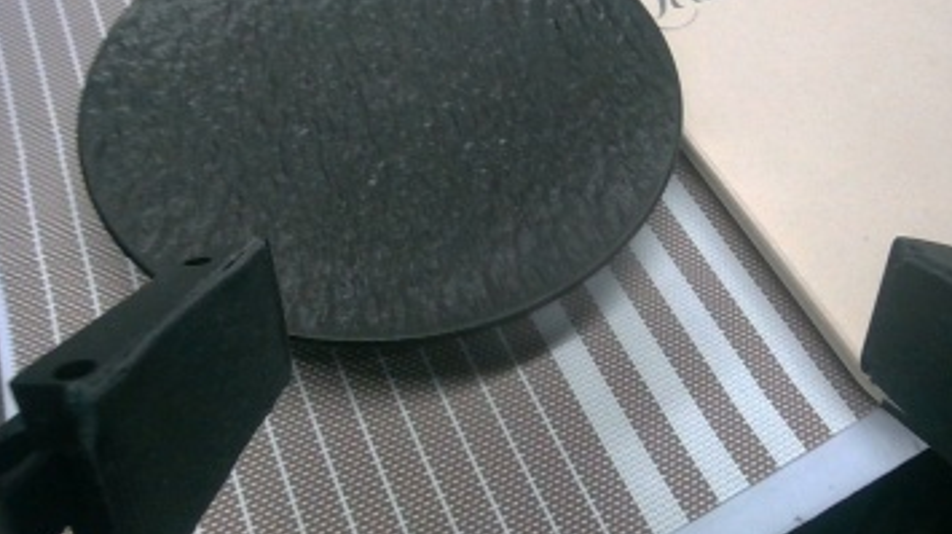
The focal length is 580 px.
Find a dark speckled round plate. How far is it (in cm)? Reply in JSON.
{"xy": [427, 132], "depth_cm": 21.2}
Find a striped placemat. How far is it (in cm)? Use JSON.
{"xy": [470, 465], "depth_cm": 17.2}
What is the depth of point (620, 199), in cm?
19.3
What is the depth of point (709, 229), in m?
0.216
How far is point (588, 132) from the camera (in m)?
0.209
